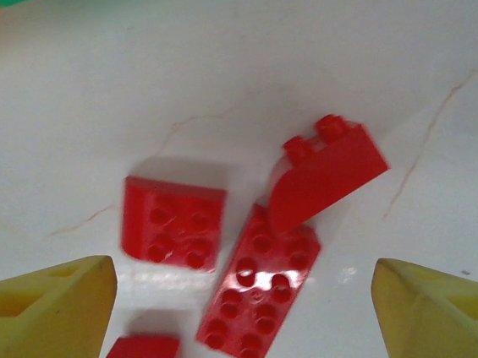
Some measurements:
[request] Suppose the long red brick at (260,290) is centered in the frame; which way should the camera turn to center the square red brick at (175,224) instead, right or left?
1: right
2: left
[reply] 2: left
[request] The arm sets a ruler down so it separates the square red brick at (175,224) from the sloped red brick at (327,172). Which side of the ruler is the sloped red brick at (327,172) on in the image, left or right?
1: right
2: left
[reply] 1: right
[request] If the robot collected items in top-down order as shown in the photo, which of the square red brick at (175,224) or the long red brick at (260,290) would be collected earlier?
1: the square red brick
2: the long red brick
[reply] 1: the square red brick
